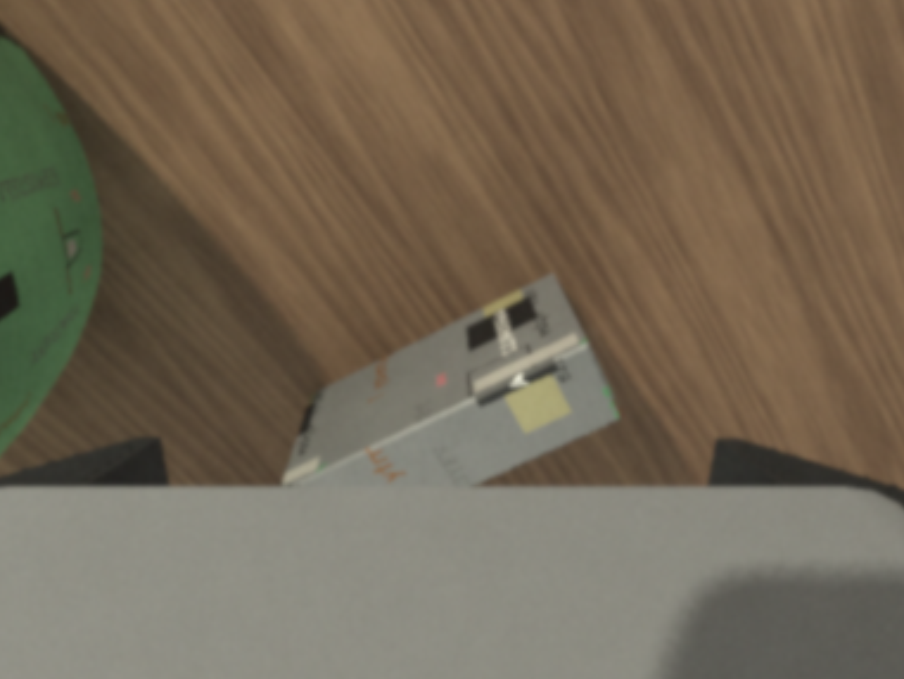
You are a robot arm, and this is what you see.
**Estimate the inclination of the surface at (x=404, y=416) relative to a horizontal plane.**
about 89°

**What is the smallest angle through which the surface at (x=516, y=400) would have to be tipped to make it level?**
about 0°

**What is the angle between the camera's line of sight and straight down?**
about 24°

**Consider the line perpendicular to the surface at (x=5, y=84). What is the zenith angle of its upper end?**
about 82°

